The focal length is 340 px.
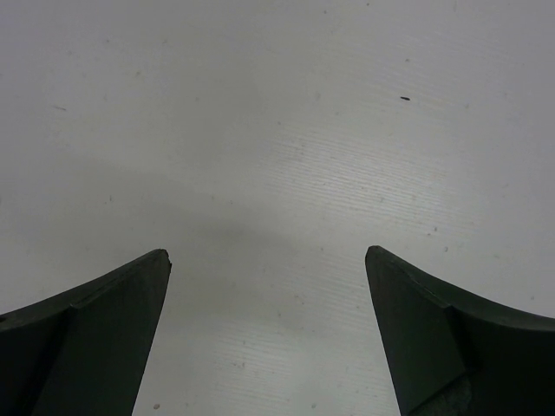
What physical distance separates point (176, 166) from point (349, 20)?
0.179 meters

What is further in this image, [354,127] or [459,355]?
[354,127]

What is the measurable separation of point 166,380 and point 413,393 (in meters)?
0.237

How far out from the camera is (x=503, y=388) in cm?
6.1

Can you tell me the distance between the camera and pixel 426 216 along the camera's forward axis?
10.90 inches

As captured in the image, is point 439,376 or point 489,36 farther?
point 489,36

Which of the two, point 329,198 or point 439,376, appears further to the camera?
point 329,198

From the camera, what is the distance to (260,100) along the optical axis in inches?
10.61

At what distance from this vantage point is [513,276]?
0.920ft

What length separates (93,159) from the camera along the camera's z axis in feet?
0.880

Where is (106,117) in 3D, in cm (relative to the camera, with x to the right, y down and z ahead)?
(-13.6, -7.3, 26.7)

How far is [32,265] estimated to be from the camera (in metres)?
0.270

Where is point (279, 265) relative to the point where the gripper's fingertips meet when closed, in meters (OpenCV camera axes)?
(0.006, 0.025, 0.126)

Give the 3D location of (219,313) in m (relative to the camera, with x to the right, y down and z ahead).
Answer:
(-0.048, 0.083, 0.276)

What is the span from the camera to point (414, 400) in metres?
0.097

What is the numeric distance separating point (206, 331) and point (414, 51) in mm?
280

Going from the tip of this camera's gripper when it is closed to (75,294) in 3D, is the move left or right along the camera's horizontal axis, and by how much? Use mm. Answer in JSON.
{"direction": "left", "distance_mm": 51}

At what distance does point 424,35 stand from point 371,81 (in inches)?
2.21

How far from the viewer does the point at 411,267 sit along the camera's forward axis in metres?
0.114

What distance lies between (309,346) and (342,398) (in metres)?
0.053

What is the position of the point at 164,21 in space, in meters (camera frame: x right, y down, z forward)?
(-0.090, -0.148, 0.265)

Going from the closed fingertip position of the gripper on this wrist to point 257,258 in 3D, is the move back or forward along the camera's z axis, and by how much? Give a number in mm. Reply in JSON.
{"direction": "forward", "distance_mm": 126}

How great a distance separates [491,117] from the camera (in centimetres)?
27.5

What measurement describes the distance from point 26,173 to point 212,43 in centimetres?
17.9

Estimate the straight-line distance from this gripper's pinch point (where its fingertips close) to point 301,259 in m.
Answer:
0.130
